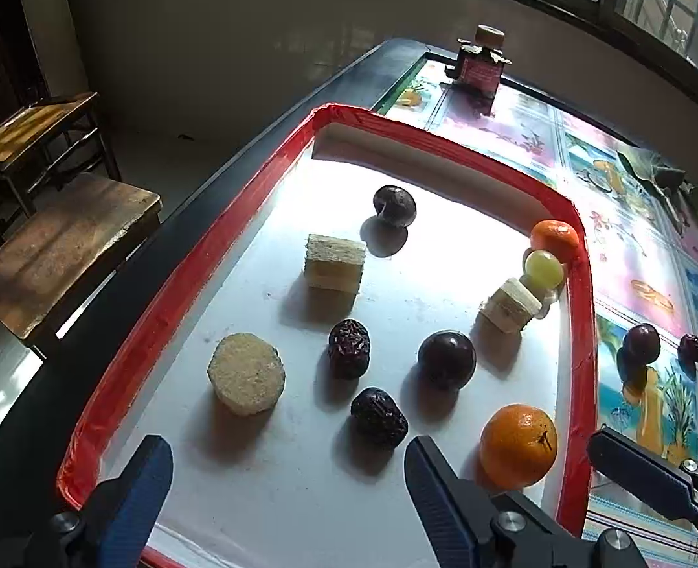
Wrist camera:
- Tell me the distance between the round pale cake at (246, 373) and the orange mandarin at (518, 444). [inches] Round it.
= 5
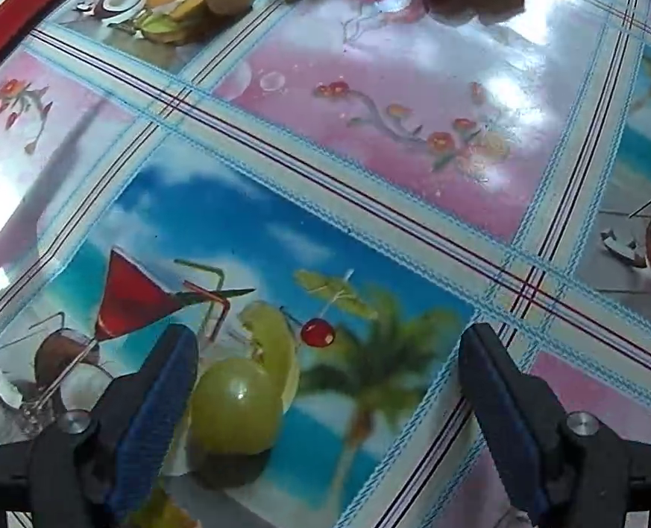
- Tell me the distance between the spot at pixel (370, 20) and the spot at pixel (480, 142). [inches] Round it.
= 3
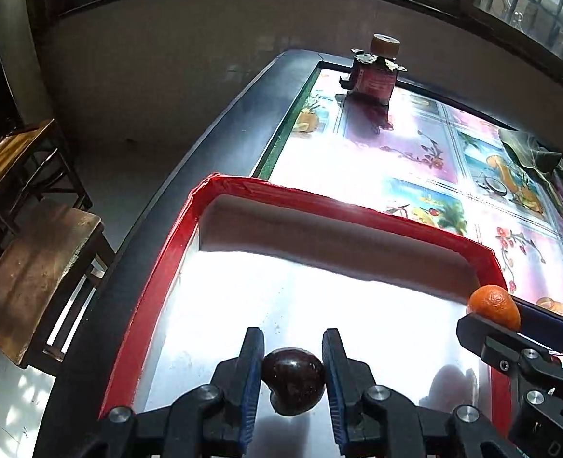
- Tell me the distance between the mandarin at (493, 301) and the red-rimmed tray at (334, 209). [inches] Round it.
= 4
